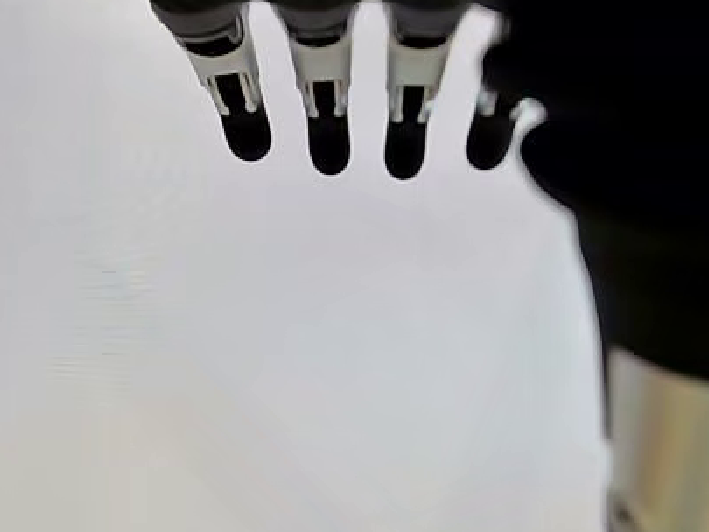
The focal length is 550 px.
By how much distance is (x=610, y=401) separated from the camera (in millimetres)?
76

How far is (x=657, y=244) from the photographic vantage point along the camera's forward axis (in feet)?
0.173

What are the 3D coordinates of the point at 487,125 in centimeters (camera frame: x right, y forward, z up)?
(4.4, 17.5, 4.7)

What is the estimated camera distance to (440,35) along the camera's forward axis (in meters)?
0.107

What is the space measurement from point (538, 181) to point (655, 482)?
0.161 feet

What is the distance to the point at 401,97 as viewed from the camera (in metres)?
0.155

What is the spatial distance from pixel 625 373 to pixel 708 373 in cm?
1.1

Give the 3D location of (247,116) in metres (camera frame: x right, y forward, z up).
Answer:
(-0.031, 0.162, 0.044)

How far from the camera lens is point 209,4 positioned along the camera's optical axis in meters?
0.087

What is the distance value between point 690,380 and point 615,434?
21 mm

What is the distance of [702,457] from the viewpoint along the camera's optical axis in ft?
0.223

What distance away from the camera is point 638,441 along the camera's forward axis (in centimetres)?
7.4

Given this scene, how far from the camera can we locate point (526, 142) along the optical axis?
0.065 metres
